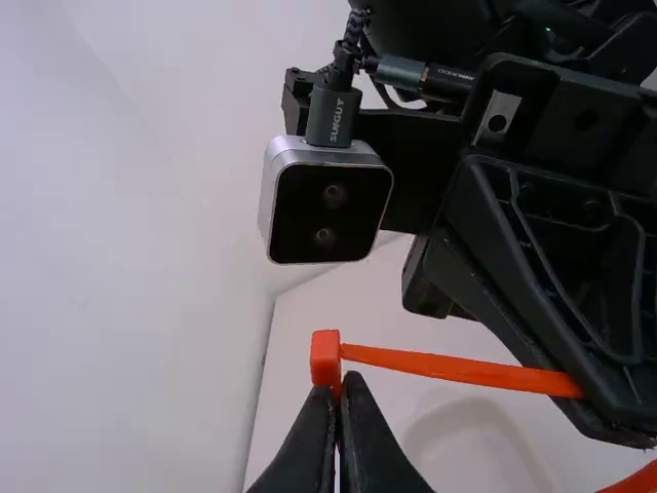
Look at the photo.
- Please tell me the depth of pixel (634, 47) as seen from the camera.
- 7.5in.
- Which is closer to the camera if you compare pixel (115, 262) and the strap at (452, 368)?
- The strap at (452, 368).
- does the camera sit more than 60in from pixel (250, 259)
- Nope.
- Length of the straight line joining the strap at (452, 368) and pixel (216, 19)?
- 35.1in.
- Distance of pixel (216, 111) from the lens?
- 34.0in.
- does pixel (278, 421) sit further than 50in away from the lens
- Nope.
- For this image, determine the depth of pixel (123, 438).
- 18.7in.
